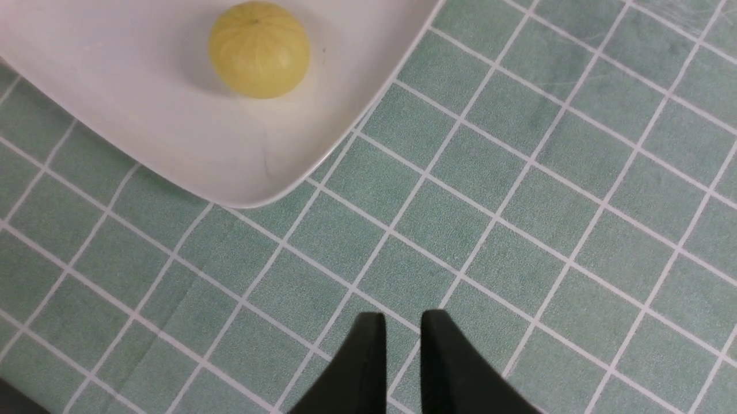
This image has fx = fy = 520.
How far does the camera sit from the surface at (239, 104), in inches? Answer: 12.4 inches.
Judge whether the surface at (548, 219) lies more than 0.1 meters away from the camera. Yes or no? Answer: Yes.
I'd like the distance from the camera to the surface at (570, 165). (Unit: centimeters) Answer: 31.6 centimeters.
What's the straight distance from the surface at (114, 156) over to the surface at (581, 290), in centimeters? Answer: 29.1 centimeters.
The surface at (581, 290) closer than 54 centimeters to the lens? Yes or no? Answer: Yes.
